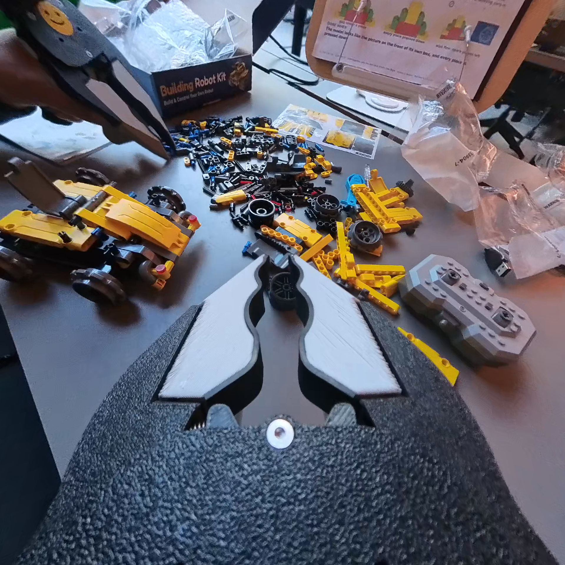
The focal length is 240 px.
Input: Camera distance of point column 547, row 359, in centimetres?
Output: 22.0 centimetres.
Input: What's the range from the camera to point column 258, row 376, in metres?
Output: Point column 258, row 376 sits about 0.073 metres away.
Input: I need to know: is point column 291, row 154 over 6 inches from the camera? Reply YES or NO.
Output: YES.
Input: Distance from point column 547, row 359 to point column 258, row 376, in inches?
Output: My estimate is 11.6 inches.
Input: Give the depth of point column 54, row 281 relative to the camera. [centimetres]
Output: Depth: 21.2 centimetres.
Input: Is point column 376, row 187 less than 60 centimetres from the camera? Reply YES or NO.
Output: YES.
